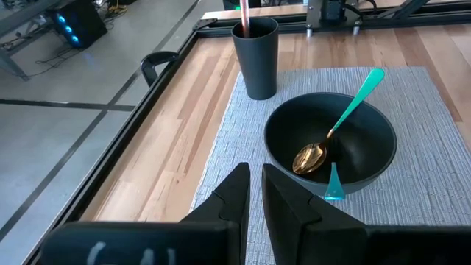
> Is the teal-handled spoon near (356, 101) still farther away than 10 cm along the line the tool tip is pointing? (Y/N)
Y
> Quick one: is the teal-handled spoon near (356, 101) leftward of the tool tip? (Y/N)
N
